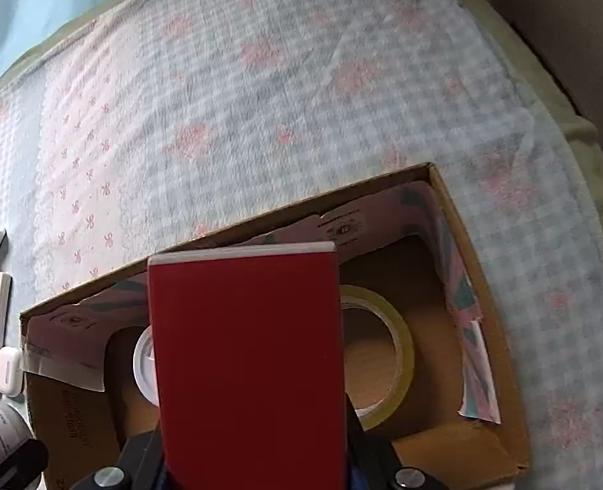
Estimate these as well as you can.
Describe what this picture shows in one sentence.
A gripper holds a red rectangular object above an open cardboard box with rolls of tape inside, resting on a checked and floral cloth.
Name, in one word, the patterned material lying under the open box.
Cloth
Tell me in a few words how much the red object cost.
Can't tell from the photo.
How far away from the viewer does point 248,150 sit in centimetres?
Approx. 35.0cm
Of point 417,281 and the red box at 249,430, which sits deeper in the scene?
Point 417,281
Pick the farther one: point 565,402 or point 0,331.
Point 0,331
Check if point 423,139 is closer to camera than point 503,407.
No
